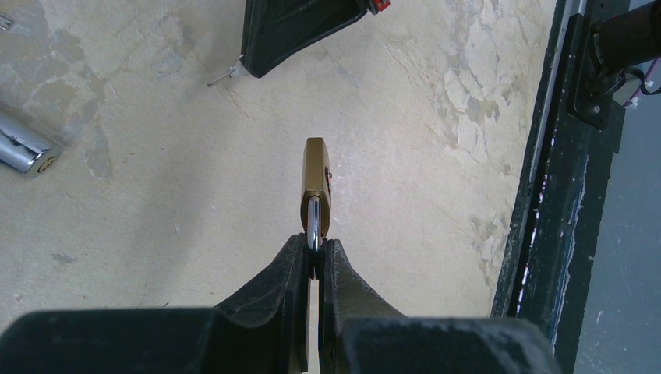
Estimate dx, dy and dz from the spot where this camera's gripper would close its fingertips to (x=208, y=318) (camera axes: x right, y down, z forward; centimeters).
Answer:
(-0.5, -1.2, -11.5)

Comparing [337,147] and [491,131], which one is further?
[491,131]

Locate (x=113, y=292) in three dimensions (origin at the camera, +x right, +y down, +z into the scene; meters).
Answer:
(-0.141, 0.066, 0.213)

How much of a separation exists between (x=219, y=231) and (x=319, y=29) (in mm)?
152

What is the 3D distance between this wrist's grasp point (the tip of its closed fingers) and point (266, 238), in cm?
11.5

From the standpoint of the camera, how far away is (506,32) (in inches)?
14.47

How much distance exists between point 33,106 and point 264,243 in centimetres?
16.5

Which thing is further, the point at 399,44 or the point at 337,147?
the point at 399,44

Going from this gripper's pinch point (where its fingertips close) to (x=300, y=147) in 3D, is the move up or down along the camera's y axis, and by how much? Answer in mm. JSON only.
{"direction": "up", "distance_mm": 57}

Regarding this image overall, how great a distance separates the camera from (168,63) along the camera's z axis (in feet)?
0.75

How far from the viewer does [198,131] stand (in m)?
0.23

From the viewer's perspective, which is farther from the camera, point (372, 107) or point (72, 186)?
point (372, 107)

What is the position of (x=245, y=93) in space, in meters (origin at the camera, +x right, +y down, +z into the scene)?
(-0.067, -0.070, 0.249)

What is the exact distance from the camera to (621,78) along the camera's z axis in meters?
0.43

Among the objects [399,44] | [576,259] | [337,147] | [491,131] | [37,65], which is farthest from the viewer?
[576,259]

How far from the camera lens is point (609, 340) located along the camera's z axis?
42.5 centimetres

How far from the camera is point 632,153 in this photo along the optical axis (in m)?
0.46

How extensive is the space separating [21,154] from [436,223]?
30.6cm

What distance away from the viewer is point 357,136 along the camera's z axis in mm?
288

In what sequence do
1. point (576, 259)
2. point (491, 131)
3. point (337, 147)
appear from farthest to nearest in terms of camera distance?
point (576, 259) → point (491, 131) → point (337, 147)

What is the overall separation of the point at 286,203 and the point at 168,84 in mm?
117

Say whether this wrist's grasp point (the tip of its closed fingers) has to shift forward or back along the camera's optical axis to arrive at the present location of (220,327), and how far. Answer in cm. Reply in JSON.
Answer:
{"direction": "back", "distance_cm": 11.3}

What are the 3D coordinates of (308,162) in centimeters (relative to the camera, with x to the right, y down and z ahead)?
(-1.1, -1.1, 14.2)

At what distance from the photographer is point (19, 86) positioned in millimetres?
195

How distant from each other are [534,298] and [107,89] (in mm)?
443

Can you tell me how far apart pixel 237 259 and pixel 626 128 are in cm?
52.5

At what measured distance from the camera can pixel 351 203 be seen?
0.933 ft
